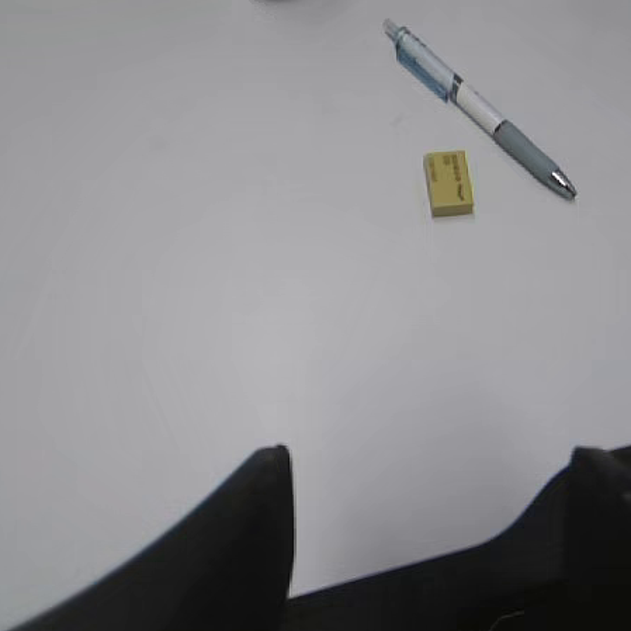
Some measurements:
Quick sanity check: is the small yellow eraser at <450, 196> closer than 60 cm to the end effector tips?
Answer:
Yes.
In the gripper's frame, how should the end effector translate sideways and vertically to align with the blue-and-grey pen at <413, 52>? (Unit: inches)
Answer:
The in-plane displacement from the gripper axis to the blue-and-grey pen at <413, 52> amounts to 0.1 in left and 2.7 in up.
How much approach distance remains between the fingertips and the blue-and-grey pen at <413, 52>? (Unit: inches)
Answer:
Along where the gripper points, the separation between its tips and the blue-and-grey pen at <413, 52> is 12.2 in.
